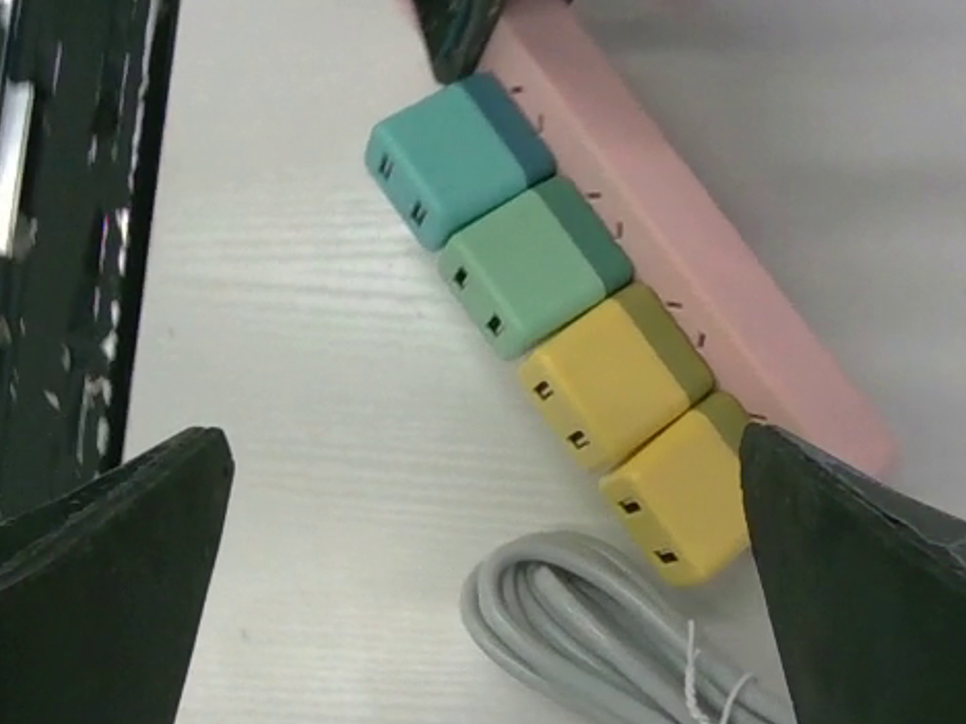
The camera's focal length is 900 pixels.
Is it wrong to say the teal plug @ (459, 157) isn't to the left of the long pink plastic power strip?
yes
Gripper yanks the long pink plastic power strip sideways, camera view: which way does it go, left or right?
left
